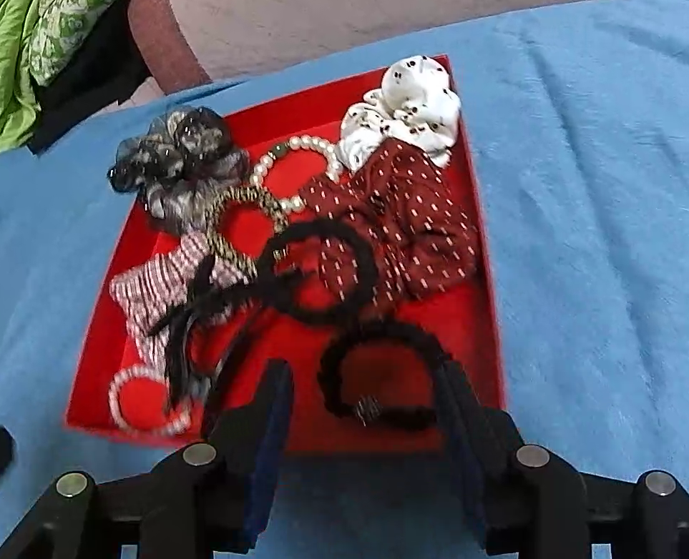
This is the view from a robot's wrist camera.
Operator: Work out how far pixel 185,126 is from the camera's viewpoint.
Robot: 27.7 centimetres.
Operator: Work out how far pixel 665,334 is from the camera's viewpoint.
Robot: 15.6 centimetres.
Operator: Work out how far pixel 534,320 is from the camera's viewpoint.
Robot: 18.7 centimetres.
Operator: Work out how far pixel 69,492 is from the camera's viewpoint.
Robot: 6.5 centimetres.
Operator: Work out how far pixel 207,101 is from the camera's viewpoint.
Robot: 44.0 centimetres.
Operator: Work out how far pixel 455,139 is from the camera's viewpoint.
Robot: 22.7 centimetres.
